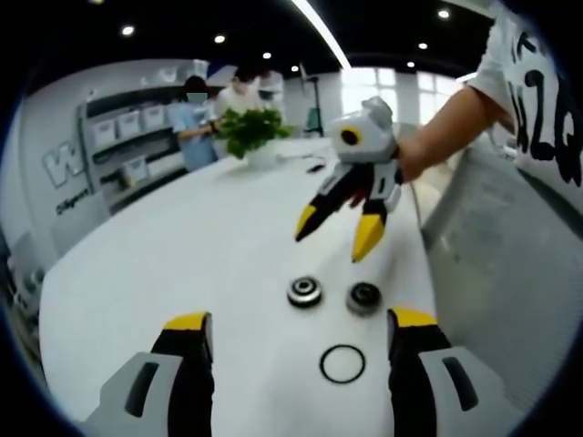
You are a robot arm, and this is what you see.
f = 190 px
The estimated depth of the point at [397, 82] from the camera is 326.2 cm.
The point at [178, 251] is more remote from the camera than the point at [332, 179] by 8.8 cm.
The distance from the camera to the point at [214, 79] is 251.9 cm.
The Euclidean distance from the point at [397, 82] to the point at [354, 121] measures 508.6 cm.
